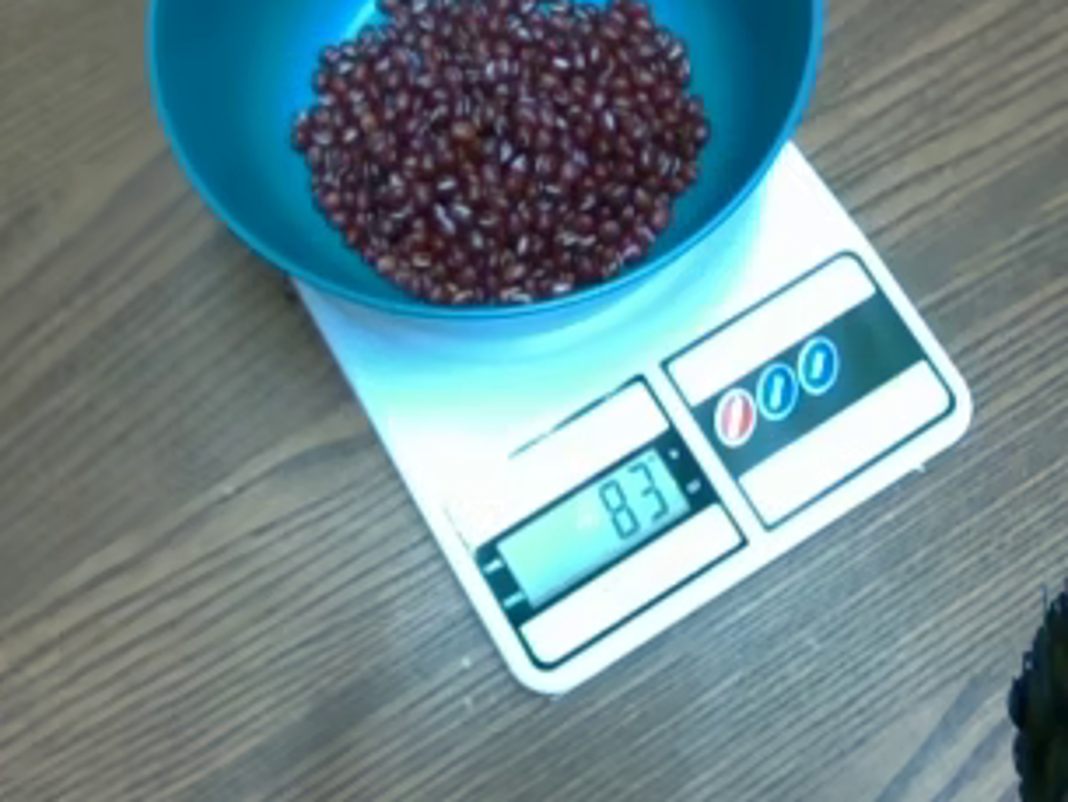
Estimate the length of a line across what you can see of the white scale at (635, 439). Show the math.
Real span ≈ 15.1 cm
Edges: (417, 499), (870, 247)
Span in the image = sqrt((870 - 417)^2 + (499 - 247)^2) = 518 px
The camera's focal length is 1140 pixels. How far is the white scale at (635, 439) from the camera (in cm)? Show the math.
Distance = focal length * real span / span in the image = 1140 * 15.1 / 518 = 33.2 cm
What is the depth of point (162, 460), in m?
0.349
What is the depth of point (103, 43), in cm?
40.4
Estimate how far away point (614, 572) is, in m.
0.314
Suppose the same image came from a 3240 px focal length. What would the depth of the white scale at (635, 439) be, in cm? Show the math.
Distance = focal length * real span / span in the image = 3240 * 15.1 / 518 = 94.4 cm
